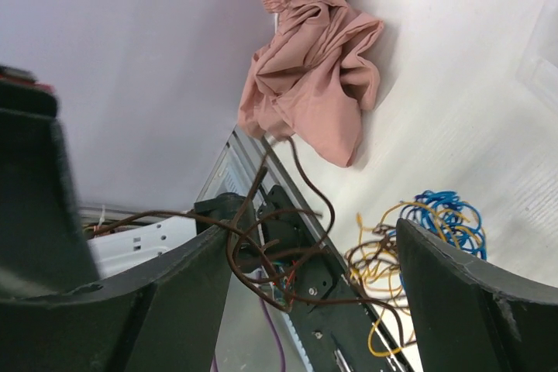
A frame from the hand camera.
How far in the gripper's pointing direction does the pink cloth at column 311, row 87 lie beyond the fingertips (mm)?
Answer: 300
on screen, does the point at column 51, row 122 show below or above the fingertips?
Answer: above
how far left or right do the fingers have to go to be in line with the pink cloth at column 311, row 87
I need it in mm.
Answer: left by 7
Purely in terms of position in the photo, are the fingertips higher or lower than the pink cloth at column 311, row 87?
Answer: lower
